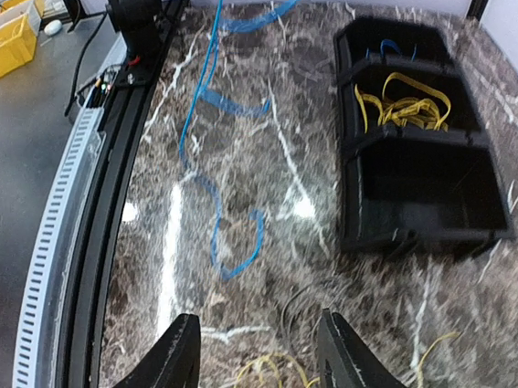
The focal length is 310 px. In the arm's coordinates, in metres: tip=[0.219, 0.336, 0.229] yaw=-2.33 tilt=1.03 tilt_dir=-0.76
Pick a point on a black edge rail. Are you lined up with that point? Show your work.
Black edge rail: pixel (130, 100)
Where the gripper would land, going straight down: (263, 344)
Offset right in the image ~ -0.205 m
Offset up in the image ~ 0.336 m
Image right, in the arm's axes = (cos(yaw), sin(yaw)) = (cos(-2.33), sin(-2.33)) = (-0.688, -0.725)
Image up, in the arm's axes = (-sin(yaw), cos(yaw)) = (0.725, -0.688)
Move = offset right * image right + offset up * image up = -0.205 * (-0.688, -0.725) + 0.336 * (0.725, -0.688) = (0.385, -0.083) m
Target = tip + move = (0.219, 0.336) + (0.385, -0.083) = (0.604, 0.253) m
Length of the move = sqrt(0.385**2 + (-0.083)**2) = 0.394 m
Lined up (within 0.02 m)? 0.394 >= 0.02, so no
